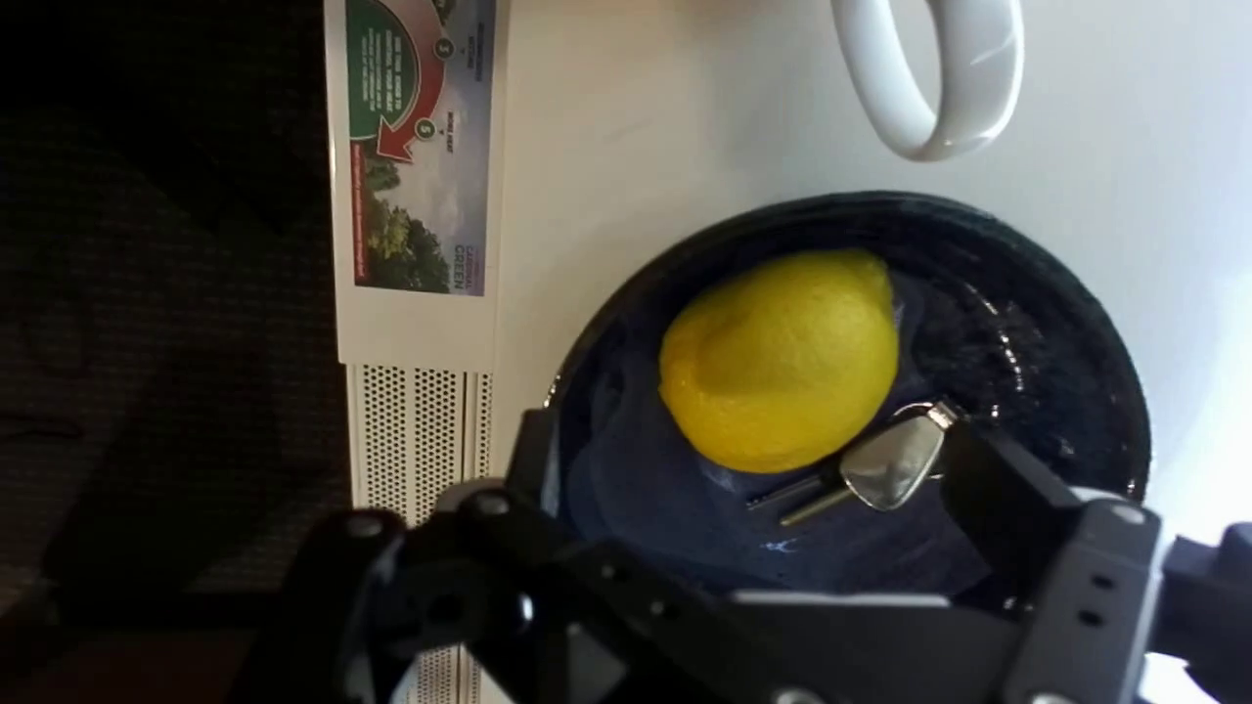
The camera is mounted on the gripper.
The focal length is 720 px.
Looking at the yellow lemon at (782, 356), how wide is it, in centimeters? It's about 6.8 centimeters across.
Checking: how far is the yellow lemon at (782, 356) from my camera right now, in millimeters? Maybe 186 millimeters.
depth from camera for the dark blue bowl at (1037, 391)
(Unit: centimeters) The camera is 23.1 centimeters from the dark blue bowl at (1037, 391).
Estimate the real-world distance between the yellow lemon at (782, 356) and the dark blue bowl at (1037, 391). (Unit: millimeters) Straight line: 103 millimeters.
